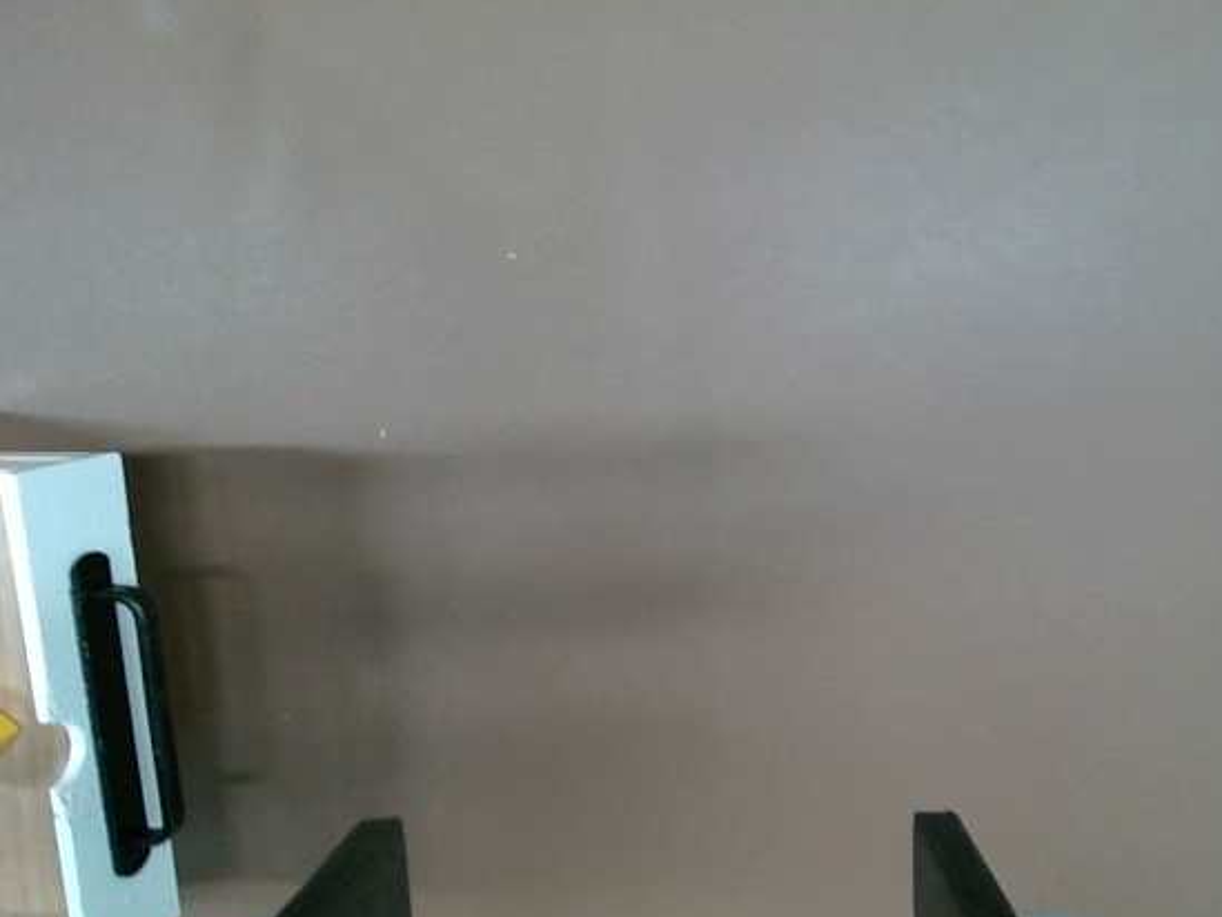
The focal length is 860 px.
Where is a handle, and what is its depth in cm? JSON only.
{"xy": [101, 599], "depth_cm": 48.7}
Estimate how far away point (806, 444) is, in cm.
57.5
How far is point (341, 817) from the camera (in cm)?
67.3
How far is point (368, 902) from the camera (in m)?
0.134
